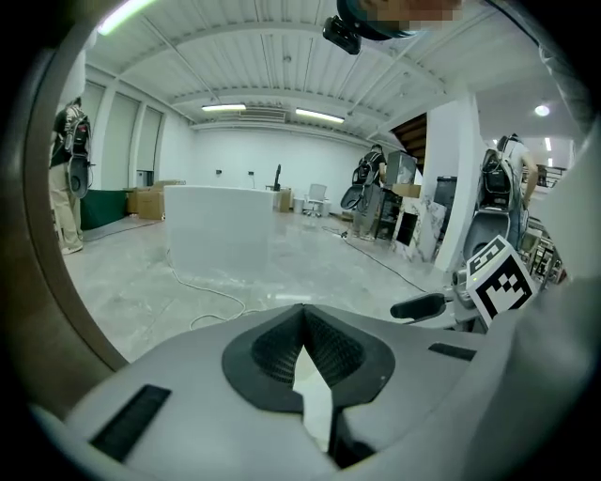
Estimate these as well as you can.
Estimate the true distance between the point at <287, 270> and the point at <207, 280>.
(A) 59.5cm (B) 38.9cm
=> (A) 59.5cm
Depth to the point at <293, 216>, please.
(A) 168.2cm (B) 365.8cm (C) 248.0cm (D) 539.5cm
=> (B) 365.8cm
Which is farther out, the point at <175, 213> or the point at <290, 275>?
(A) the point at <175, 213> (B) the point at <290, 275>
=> (B) the point at <290, 275>
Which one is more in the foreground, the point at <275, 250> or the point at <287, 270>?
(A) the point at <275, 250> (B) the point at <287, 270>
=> (B) the point at <287, 270>
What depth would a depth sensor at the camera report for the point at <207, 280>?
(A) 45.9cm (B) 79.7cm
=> (B) 79.7cm
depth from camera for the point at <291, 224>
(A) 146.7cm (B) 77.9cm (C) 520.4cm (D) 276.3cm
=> (D) 276.3cm
